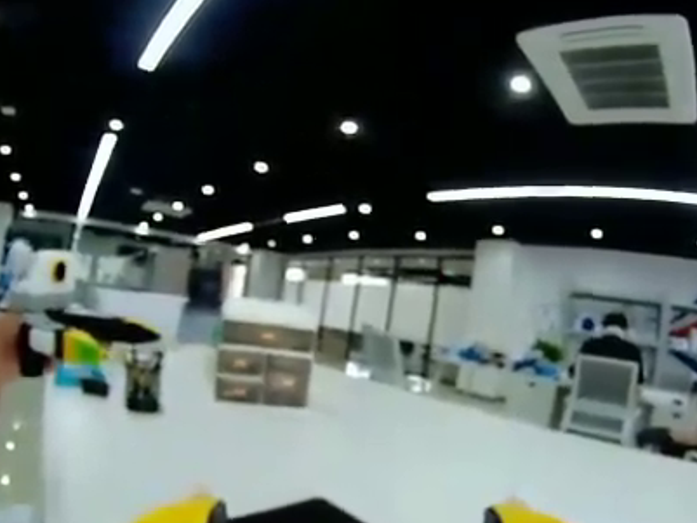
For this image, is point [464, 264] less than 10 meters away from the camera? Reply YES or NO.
YES
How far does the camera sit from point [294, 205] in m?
5.99
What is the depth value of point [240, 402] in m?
0.80
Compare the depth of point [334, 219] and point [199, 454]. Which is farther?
point [334, 219]
